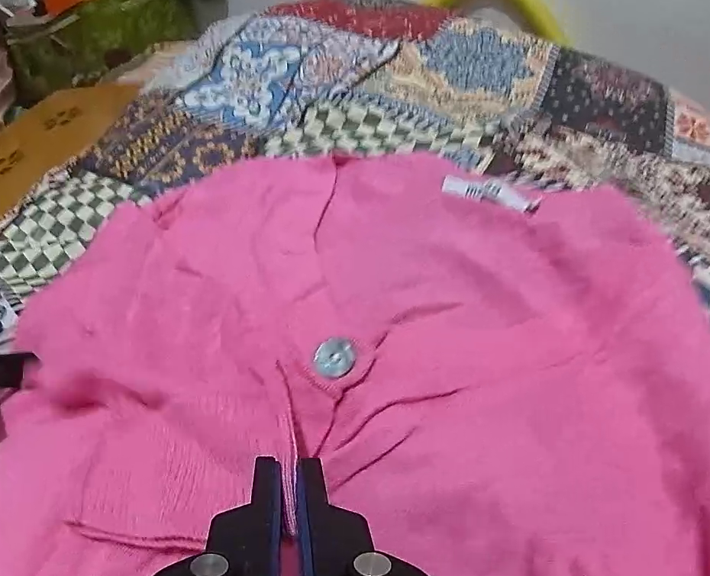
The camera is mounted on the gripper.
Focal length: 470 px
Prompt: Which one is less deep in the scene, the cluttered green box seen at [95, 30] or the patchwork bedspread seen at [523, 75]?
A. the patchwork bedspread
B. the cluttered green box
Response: A.

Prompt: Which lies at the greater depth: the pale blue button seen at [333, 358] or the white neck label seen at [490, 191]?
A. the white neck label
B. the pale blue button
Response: A.

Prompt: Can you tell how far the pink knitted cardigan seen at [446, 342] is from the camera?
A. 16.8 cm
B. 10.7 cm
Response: A.

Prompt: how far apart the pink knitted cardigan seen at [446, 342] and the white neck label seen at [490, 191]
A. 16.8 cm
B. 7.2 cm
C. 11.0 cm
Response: C.

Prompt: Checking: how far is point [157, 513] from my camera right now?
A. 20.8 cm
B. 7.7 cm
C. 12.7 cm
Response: C.

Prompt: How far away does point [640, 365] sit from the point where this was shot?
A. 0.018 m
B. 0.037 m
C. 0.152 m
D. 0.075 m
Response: C.

